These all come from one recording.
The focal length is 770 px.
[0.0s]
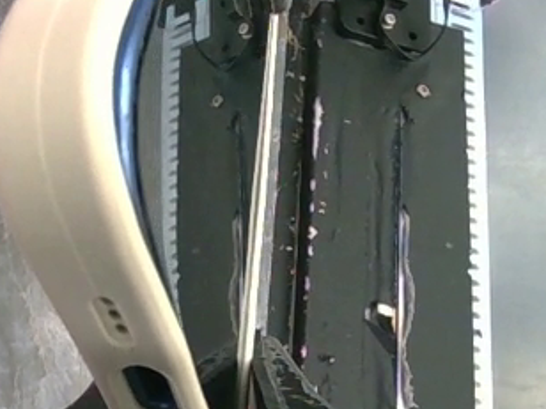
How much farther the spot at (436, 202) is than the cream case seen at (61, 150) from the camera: 45.1 cm.
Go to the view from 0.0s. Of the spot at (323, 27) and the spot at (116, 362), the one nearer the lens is the spot at (116, 362).
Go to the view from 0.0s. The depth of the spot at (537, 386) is 49.4 cm.
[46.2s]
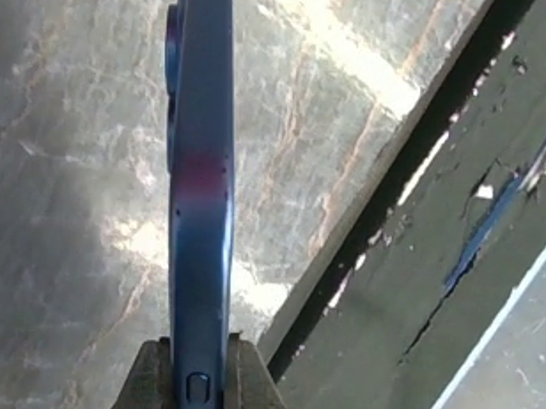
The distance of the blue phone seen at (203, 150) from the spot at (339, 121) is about 16.5 cm.
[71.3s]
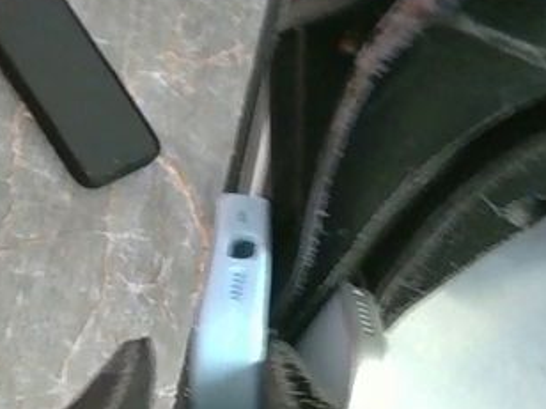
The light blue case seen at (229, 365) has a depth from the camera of 12.9 cm.
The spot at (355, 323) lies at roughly 14.2 cm from the camera.
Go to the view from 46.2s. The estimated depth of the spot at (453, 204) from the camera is 31.5 cm.
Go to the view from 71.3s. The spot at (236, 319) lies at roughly 13.3 cm from the camera.
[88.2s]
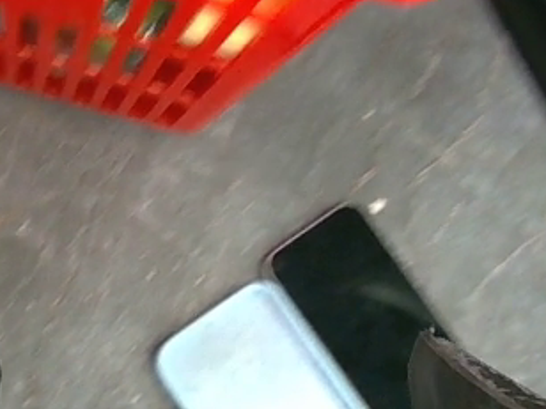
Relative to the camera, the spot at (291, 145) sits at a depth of 43.8 cm.
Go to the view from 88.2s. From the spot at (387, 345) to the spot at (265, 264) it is 8.0 cm.
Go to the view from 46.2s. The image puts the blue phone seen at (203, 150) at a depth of 9.3 cm.
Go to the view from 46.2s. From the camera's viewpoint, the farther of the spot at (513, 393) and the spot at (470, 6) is the spot at (513, 393).
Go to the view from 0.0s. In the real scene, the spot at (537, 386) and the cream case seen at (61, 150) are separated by 48.3 cm, point to point.
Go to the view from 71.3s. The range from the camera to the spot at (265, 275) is 14.4 cm.
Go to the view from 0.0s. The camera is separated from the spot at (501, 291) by 51.0 cm.
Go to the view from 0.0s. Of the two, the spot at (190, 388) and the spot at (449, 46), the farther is the spot at (449, 46).
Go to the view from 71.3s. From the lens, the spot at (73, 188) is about 48.7 cm away.
